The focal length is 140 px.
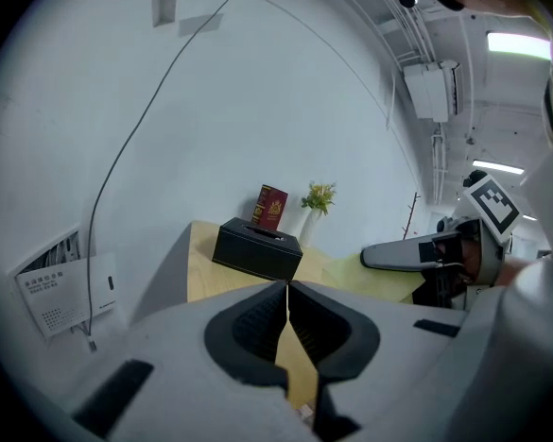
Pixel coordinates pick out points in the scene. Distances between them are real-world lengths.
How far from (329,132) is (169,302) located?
4.230 feet

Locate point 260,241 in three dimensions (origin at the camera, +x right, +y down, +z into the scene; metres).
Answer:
(-0.037, 0.047, 0.328)

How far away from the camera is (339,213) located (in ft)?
3.256

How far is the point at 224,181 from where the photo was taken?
22.22 inches

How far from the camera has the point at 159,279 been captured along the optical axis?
0.520m

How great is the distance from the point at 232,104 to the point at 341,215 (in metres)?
0.977

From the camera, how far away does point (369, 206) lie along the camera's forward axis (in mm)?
1209

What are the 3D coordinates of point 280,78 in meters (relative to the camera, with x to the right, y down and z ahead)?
(0.008, -0.714, 0.526)

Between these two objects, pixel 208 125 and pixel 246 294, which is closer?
pixel 246 294

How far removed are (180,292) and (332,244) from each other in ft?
3.318

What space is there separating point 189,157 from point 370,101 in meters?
1.503

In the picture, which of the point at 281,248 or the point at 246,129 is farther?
the point at 246,129

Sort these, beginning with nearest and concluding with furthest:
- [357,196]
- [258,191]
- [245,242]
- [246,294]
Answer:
[246,294] < [245,242] < [258,191] < [357,196]

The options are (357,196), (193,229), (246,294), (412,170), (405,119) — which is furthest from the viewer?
(412,170)

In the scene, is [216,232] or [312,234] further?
[312,234]

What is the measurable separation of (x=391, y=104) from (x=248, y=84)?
5.517 feet

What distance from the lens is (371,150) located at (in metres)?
1.041

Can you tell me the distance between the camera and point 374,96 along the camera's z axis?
905mm

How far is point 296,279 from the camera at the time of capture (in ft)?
1.260

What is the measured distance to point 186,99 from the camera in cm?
39.0

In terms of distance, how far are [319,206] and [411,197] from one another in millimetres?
2823

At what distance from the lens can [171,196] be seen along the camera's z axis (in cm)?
47.8

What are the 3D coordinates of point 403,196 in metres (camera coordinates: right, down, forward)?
(1.988, -0.356, 1.753)
